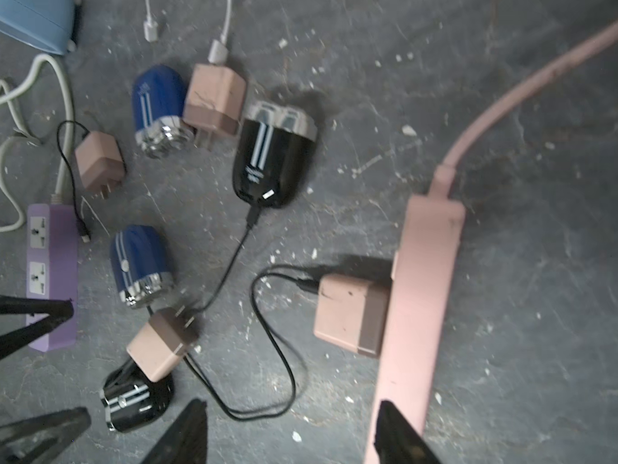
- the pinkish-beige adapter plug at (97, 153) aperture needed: 5cm
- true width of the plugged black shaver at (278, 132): 5cm
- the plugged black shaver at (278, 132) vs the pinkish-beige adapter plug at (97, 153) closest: The plugged black shaver
